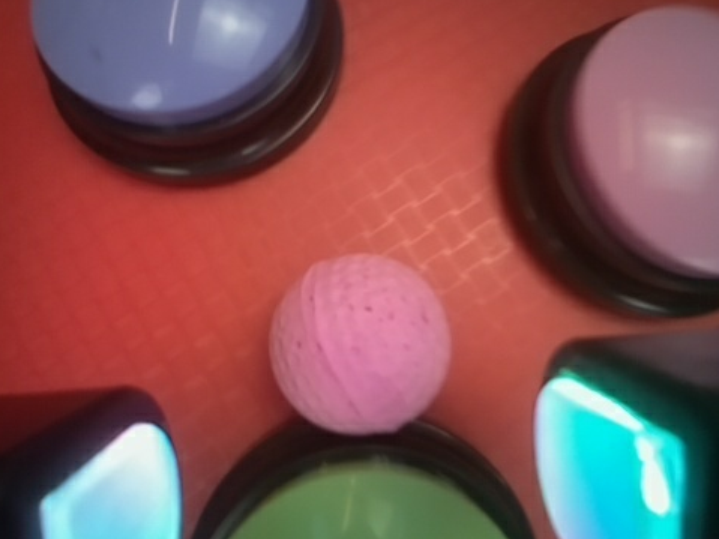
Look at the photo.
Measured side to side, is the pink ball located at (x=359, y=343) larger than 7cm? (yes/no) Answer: no
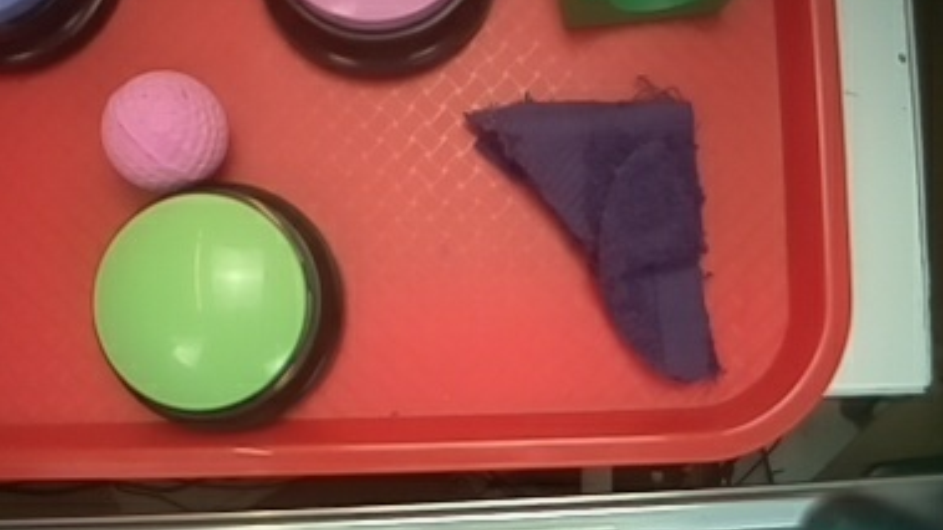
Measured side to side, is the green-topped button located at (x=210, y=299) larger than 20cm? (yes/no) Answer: no
